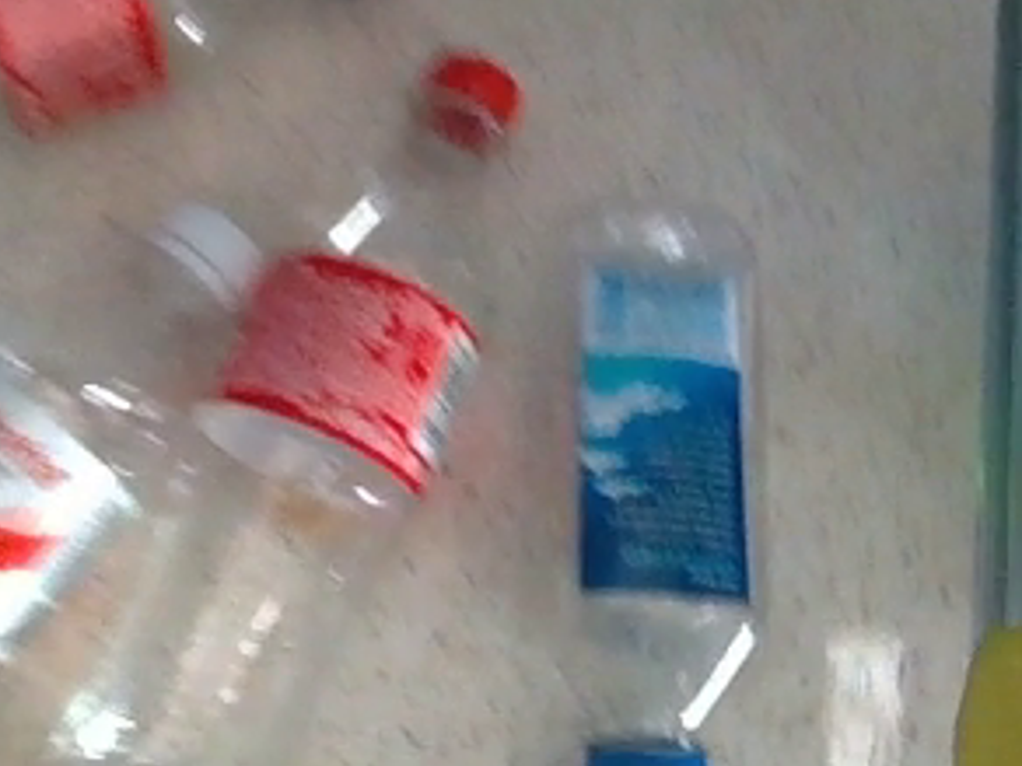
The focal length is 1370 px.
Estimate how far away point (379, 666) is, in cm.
36.1
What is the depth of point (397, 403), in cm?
33.6
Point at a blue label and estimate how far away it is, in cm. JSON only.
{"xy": [659, 348], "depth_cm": 35.1}
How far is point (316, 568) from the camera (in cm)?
37.2
